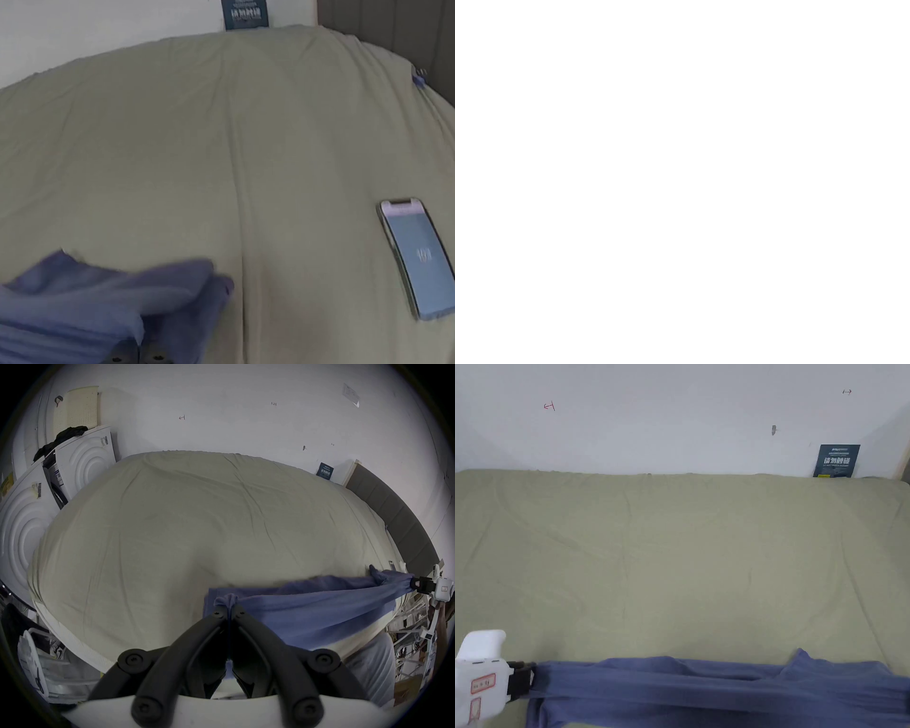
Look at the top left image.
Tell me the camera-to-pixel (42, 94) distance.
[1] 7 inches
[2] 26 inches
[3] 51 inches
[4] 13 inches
2
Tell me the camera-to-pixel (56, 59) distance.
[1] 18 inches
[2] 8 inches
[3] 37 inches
3
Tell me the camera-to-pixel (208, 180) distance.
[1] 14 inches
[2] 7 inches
1
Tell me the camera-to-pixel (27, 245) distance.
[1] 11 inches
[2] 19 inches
1
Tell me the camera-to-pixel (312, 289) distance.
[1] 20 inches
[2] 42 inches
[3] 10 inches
3
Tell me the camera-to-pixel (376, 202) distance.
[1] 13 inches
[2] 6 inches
1
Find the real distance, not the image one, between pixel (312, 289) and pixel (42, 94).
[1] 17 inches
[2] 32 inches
2
